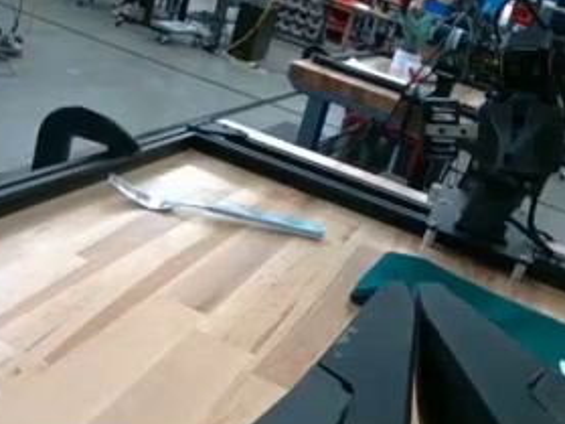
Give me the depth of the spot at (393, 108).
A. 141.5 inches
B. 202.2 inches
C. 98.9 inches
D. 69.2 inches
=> D
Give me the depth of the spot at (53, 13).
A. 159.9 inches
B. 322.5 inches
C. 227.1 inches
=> C
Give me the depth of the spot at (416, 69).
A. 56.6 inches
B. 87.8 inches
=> B
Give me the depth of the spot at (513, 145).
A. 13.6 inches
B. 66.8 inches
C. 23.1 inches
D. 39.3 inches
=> C
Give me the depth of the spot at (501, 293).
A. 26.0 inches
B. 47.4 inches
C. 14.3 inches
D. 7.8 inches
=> A
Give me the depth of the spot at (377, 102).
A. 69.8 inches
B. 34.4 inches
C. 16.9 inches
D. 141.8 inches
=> A
